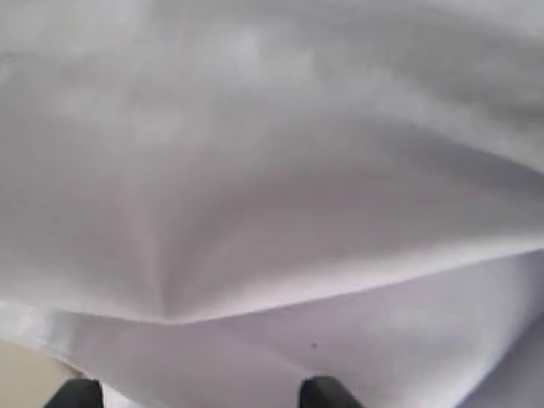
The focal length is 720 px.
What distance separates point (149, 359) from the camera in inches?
7.08

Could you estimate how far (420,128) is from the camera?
0.203 m

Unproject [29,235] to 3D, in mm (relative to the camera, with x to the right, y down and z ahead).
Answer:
(-62, 8, 180)

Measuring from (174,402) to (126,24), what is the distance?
3.99 inches

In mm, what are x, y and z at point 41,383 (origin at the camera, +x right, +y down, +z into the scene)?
(-57, 45, 173)

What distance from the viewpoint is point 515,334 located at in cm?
20.0

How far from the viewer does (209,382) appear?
0.591ft

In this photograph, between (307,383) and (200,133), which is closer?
(307,383)

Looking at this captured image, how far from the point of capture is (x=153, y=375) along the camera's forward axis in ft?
0.586

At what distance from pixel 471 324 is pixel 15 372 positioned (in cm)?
11.8

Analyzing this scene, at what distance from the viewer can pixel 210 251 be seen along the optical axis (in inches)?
7.33

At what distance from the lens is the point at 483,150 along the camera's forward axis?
20.4 centimetres

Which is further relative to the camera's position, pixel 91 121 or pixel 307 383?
pixel 91 121

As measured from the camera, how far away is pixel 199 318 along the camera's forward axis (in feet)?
0.592

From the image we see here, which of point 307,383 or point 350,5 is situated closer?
point 307,383

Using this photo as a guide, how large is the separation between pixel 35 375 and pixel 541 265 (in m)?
0.136

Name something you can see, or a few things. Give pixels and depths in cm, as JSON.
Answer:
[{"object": "white T-shirt", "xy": [215, 171], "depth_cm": 19.5}]

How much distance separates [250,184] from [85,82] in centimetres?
5.3
